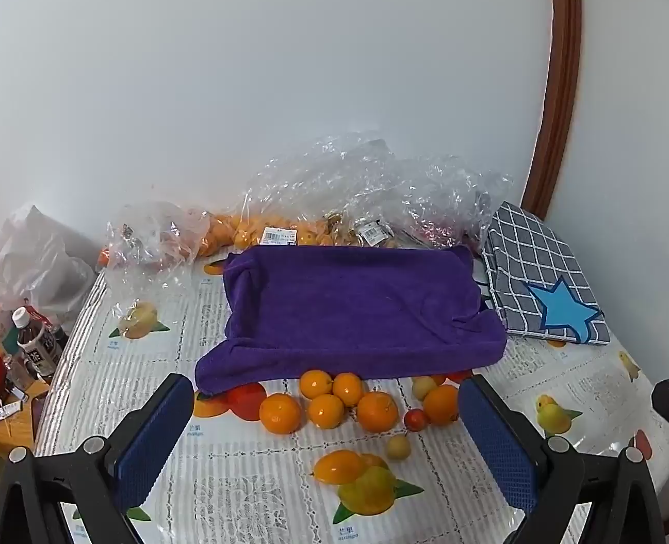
[INFO] measured depth of pixel (198, 413) (cm): 28
[INFO] measured depth of pixel (189, 323) (cm): 38
[INFO] measured depth of pixel (306, 294) (cm): 44
[INFO] measured depth of pixel (355, 161) (cm): 56
[INFO] measured depth of pixel (530, 174) (cm): 69
[INFO] measured depth of pixel (418, 89) (cm): 54
[INFO] distance camera to pixel (333, 70) (cm): 49
[INFO] pixel (530, 174) ↔ pixel (189, 323) distance (cm): 83
